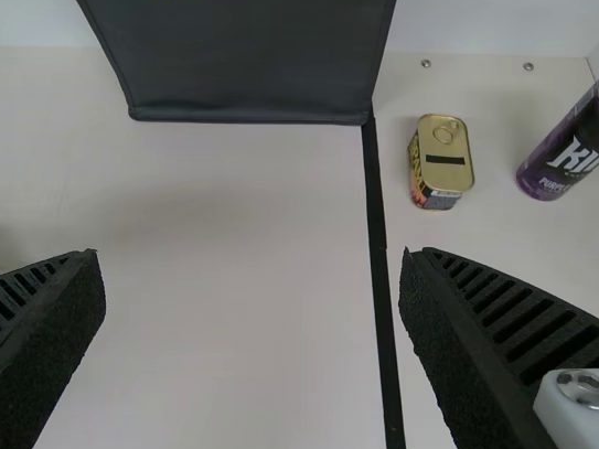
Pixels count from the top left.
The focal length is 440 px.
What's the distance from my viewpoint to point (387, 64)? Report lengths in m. 0.602
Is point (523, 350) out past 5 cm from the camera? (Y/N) Y.
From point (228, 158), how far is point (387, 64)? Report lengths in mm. 262
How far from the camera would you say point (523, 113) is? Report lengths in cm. 57.6
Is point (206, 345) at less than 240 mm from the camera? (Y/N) N.
